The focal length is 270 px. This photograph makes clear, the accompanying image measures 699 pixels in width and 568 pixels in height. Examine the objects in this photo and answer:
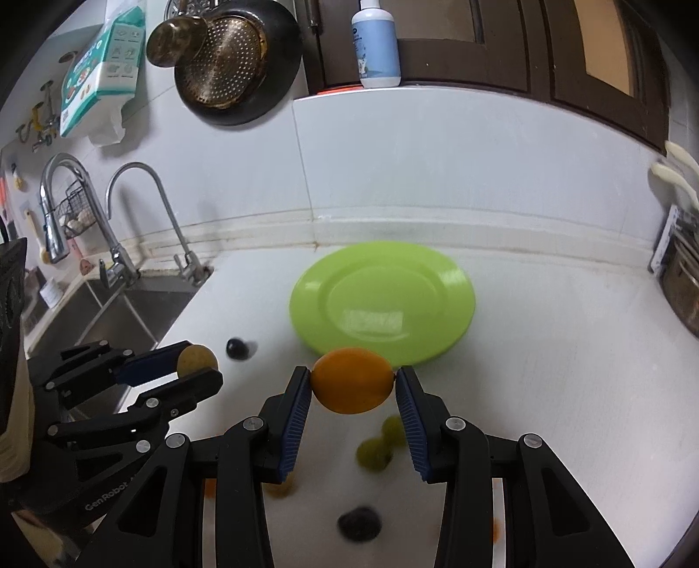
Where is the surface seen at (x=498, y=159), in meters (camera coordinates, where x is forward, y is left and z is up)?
(0.308, -0.209, 0.203)

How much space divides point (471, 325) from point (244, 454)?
10.96 inches

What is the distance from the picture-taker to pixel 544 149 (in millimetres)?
273

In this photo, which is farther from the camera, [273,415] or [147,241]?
[147,241]

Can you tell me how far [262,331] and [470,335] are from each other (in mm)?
244

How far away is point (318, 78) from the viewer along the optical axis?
1.057 feet

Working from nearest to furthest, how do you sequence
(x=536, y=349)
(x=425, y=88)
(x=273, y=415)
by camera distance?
(x=273, y=415)
(x=536, y=349)
(x=425, y=88)

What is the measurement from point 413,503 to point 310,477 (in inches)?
3.36

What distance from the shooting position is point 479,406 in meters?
0.213

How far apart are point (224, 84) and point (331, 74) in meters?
0.169

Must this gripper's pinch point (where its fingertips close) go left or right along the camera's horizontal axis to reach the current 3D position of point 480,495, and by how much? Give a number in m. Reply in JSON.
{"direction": "right", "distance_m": 0.028}

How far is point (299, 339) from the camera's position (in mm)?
301

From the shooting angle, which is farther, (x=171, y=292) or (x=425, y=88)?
(x=171, y=292)

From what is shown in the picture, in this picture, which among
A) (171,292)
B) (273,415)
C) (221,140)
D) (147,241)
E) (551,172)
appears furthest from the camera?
(147,241)

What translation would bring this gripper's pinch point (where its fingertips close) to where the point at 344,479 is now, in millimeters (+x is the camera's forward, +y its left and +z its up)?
(51, 8, -107)

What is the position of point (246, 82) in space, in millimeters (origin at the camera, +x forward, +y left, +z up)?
(253, 144, 292)

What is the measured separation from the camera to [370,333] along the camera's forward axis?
0.288 meters

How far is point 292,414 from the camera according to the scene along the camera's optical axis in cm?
8.2

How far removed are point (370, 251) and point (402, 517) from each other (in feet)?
1.086

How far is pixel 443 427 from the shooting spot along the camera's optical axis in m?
0.072

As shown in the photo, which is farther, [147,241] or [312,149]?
[147,241]

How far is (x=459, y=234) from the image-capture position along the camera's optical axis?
0.389m

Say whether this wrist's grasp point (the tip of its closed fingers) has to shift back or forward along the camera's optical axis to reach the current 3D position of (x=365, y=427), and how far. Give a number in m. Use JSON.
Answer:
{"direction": "forward", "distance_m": 0.086}

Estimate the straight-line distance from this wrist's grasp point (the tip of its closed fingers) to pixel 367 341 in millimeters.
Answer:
152

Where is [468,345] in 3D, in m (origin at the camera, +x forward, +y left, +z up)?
(0.266, -0.122, -0.048)

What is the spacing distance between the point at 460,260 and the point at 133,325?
57.7 centimetres

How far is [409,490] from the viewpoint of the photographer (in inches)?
6.59
